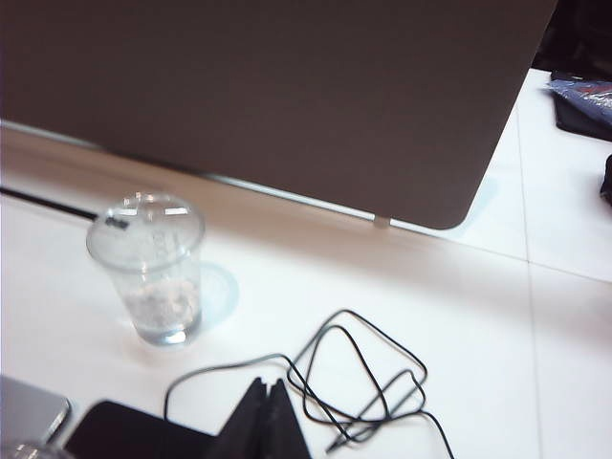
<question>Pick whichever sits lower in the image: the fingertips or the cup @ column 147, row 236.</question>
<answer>The fingertips</answer>
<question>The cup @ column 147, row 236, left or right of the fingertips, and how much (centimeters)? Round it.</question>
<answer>Left 13 centimeters</answer>
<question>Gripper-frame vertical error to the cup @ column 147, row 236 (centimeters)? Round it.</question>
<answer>Down 12 centimeters</answer>
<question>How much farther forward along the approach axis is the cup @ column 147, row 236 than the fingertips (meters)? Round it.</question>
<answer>0.24 meters</answer>
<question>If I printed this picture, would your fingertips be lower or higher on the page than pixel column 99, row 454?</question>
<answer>Higher</answer>
